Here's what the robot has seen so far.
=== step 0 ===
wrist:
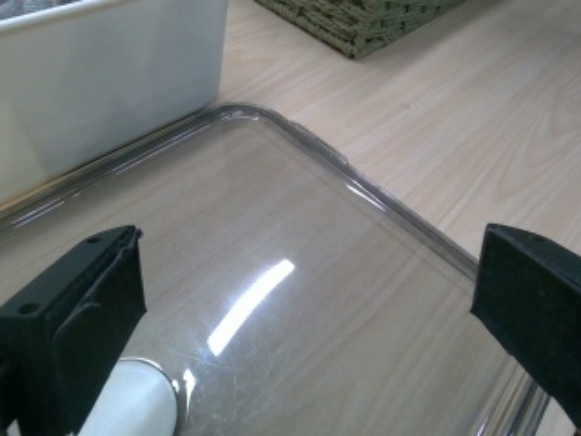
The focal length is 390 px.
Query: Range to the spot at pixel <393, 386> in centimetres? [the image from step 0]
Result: Maybe 15 centimetres.
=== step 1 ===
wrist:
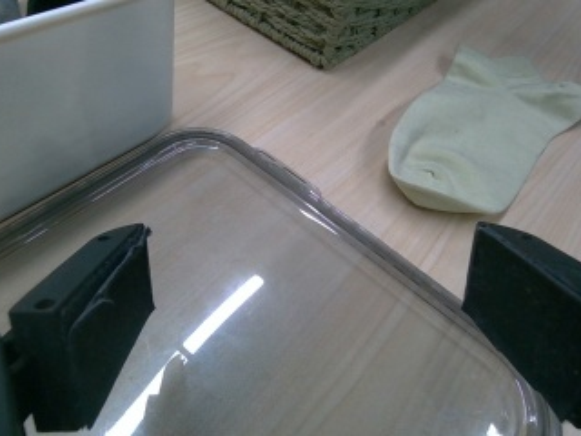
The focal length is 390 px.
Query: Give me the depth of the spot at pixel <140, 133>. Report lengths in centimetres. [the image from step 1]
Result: The camera is 18 centimetres from the spot at pixel <140, 133>.
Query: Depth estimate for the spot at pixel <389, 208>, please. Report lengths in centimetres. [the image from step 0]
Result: It's about 20 centimetres away.
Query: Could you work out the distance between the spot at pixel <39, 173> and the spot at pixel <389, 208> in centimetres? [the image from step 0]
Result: Best guess: 16 centimetres.
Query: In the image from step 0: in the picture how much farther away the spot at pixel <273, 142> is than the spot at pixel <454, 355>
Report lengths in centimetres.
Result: Estimated 6 centimetres.
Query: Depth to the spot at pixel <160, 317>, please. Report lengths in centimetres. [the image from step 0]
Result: Roughly 15 centimetres from the viewpoint.
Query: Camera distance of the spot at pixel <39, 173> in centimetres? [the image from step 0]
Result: Looks like 16 centimetres.
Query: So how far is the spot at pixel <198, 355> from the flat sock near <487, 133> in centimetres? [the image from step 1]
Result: About 21 centimetres.
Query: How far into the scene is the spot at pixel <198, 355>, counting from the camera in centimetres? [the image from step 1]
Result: Approximately 14 centimetres.
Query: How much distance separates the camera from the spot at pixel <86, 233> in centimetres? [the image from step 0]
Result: About 16 centimetres.
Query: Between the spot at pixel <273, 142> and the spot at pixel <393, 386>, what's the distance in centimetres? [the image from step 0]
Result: Just about 13 centimetres.
